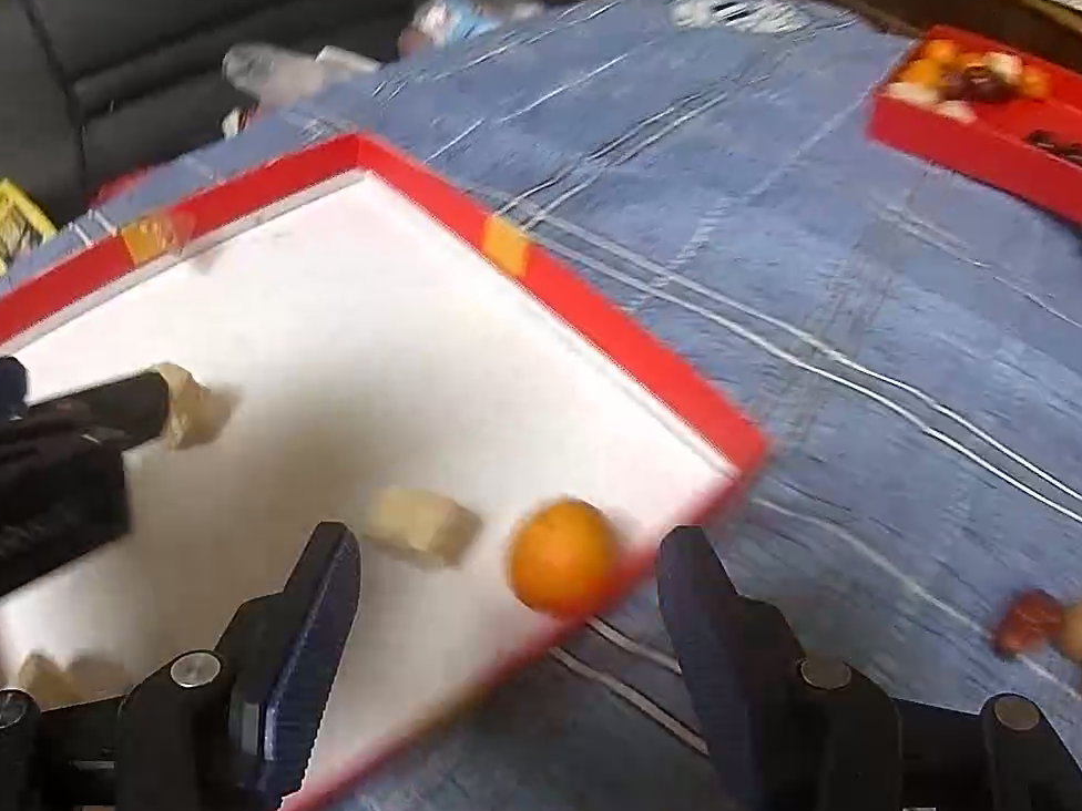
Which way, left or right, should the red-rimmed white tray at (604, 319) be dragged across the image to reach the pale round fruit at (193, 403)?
left
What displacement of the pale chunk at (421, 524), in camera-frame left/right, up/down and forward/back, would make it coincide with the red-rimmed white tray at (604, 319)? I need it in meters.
right: 0.060 m, then up: 0.062 m, then forward: 0.058 m
